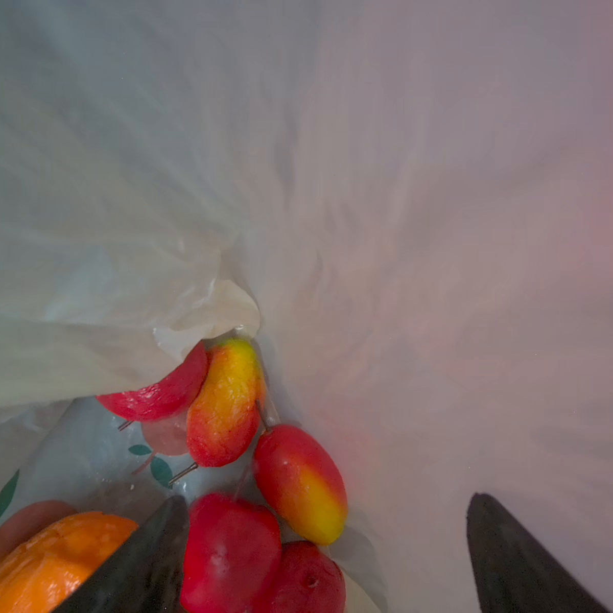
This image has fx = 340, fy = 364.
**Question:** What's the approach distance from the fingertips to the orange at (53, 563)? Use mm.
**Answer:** around 29mm

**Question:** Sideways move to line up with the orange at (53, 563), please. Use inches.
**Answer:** 5.0in left

